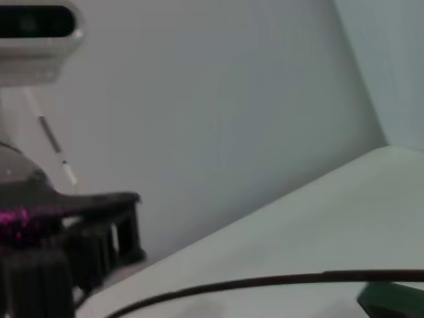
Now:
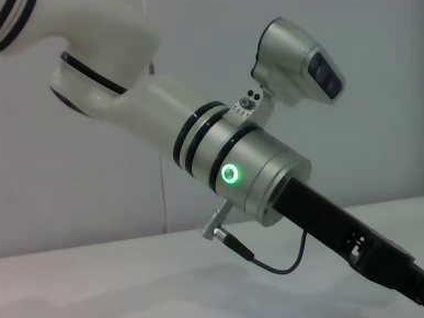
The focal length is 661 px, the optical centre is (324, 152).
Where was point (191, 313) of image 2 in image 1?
out of view
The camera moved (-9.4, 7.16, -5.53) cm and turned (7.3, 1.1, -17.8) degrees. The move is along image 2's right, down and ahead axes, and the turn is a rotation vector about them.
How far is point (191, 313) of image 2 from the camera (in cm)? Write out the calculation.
Same point in image 1: out of view, so can't triangulate
Depth ≈ 55.3 cm
